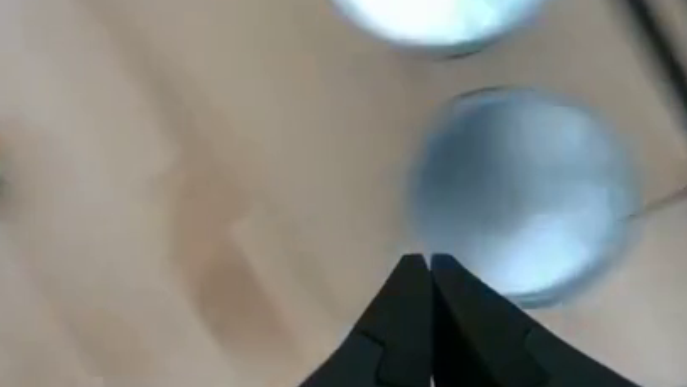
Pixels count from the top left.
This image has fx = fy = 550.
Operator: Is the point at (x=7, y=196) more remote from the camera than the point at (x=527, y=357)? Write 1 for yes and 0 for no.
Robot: 1
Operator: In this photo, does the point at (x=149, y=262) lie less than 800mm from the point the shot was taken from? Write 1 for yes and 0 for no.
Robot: 1
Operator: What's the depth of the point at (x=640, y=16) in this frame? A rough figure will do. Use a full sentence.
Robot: Measured from the camera, the point at (x=640, y=16) is 237mm away.
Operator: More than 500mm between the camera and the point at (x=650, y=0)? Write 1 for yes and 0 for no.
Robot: 0
